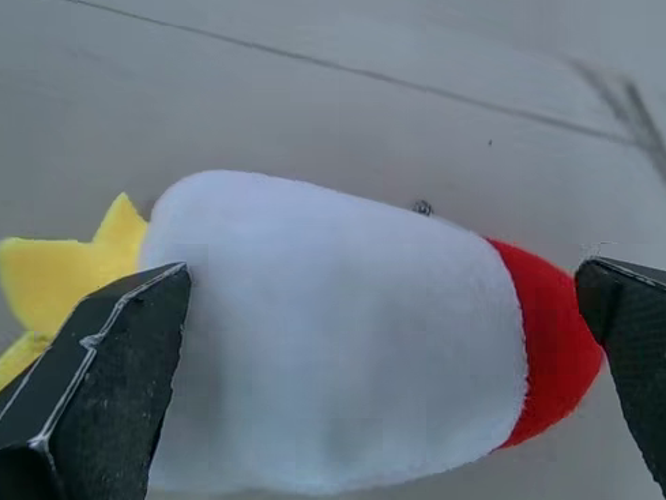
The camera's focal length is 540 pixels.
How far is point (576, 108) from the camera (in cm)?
16.6
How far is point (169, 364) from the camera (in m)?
0.086
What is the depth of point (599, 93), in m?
0.169
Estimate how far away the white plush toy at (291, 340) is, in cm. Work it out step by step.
Actual span ≈ 5.7 cm
Endpoints: (266, 488), (318, 187)
Apparent span = √((318 - 266)² + (488 - 187)²) = 305 px
Distance from the camera = focal length × actual span / apparent span = 540 × 5.7 / 305 = 10.1 cm
